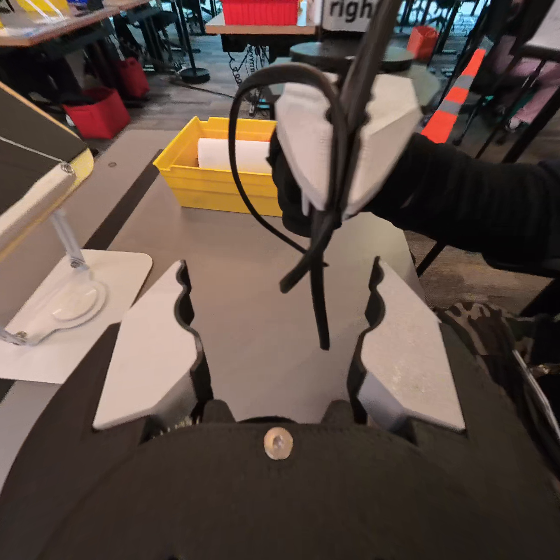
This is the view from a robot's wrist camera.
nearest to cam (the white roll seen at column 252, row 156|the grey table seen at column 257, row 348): the grey table
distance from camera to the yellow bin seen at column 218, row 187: 45.1 centimetres
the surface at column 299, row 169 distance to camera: 8.5 centimetres
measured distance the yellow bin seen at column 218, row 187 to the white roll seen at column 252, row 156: 8.7 centimetres
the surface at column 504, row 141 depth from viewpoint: 211.3 centimetres
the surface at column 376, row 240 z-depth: 45.6 centimetres
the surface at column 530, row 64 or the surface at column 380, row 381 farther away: the surface at column 530, row 64
